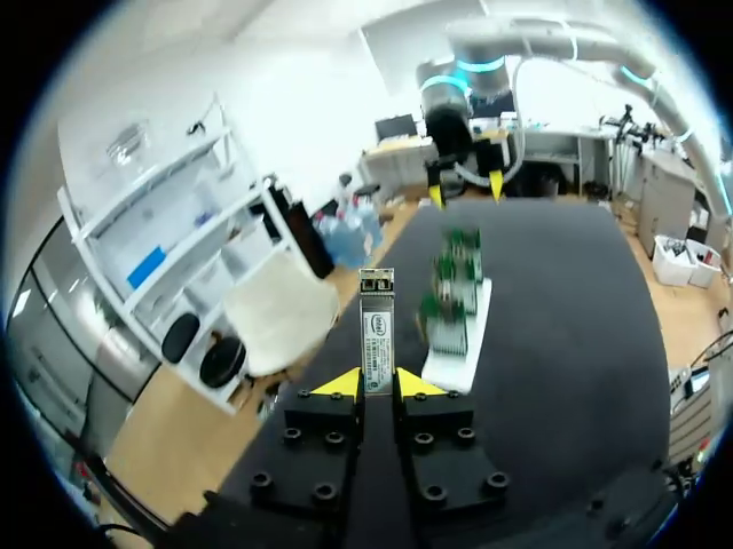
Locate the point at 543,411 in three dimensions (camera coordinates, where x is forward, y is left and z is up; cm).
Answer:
(23.4, -22.6, -17.9)

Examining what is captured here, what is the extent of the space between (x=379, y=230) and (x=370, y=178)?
112.4 cm

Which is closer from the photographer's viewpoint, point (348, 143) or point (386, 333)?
point (386, 333)

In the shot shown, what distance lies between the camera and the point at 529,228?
1.771 ft

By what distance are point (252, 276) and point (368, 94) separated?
3090 millimetres

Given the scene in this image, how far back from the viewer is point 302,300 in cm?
125.3

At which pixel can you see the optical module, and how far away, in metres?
[376, 327], 0.103 metres

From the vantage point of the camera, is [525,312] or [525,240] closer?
[525,312]

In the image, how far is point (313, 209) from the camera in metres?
2.41

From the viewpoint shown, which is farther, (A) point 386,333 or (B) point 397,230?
(B) point 397,230

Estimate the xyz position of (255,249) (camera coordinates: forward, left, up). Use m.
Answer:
(1.394, 0.777, 0.191)

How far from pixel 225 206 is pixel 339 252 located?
112.5 cm

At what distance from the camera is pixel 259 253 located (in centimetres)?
141.6

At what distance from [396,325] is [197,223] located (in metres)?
1.51

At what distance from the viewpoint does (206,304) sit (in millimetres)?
1143

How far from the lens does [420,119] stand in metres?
2.69

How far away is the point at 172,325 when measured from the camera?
35.98 inches

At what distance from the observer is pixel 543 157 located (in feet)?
6.02
